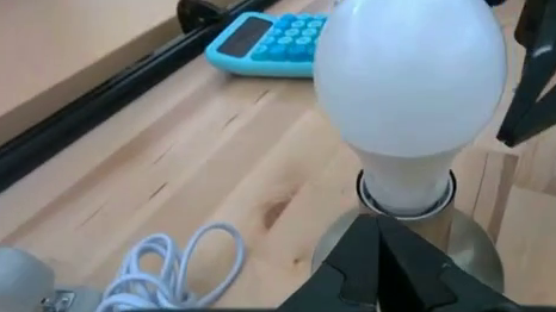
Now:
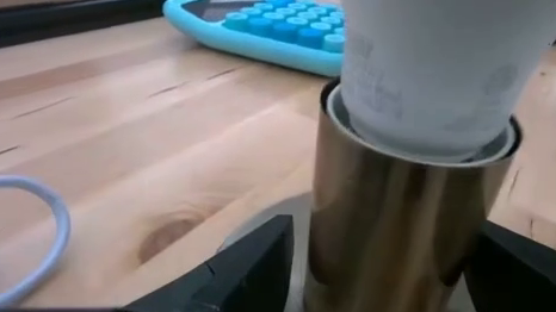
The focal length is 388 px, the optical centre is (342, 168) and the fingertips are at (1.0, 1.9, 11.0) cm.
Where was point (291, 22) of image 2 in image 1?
[299, 42]
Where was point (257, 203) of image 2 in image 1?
[317, 183]
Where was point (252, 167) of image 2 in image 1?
[306, 161]
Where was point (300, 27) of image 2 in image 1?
[307, 47]
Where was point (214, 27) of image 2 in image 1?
[245, 62]
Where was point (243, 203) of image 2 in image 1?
[309, 184]
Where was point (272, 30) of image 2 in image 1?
[288, 54]
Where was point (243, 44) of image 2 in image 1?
[270, 69]
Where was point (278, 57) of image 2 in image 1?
[297, 73]
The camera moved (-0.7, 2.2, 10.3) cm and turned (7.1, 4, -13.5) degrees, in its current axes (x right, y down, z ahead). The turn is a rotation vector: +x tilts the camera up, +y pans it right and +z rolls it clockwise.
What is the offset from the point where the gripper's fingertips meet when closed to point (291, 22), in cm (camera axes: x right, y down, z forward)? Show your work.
In image 1: (299, 42)
Lens distortion: small
Corrected for the turn = (299, 42) rotated by (-7.1, -4, 13.5) degrees = (298, 83)
Disparity in y = 83 - 22 = 61 px
Pixels from centre = 83 - 168 = -85 px
Depth = (focal length * move down - pixels from centre * move ahead) / disparity = (388 * 2.2 - (-85) * 10.3) / 61 = (853.6 - (-875.5)) / 61 = 1729.1 / 61 = 28.3 cm
Right of the camera = (x - centre x) * depth / focal length = (291 - 342) * 28.3 / 388 = -3.7 cm
Down from the camera = (y - centre y) * depth / focal length = (22 - 168) * 28.3 / 388 = -10.6 cm
From the fingertips = (right, down, depth) - fingertips = (-3.7, -10.6, 28.3) - (1.0, 1.9, 11.0) = (-4.7, -12.5, 17.3) cm
Between the fingers? no
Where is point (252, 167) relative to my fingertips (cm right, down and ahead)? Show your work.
In image 1: (306, 161)
Lens distortion: small
Corrected for the turn = (306, 161) rotated by (-7.1, -4, 13.5) degrees = (275, 197)
Disparity in y = 197 - 167 = 30 px
Pixels from centre = 197 - 168 = 29 px
Depth = (focal length * move down - pixels from centre * move ahead) / disparity = (388 * 2.2 - 29 * 10.3) / 30 = (853.6 - 298.7) / 30 = 554.9 / 30 = 18.5 cm
Right of the camera = (x - centre x) * depth / focal length = (252 - 342) * 18.5 / 388 = -4.3 cm
Down from the camera = (y - centre y) * depth / focal length = (167 - 168) * 18.5 / 388 = 0.0 cm
From the fingertips = (right, down, depth) - fingertips = (-4.3, 0.0, 18.5) - (1.0, 1.9, 11.0) = (-5.3, -1.9, 7.5) cm
Between the fingers? no
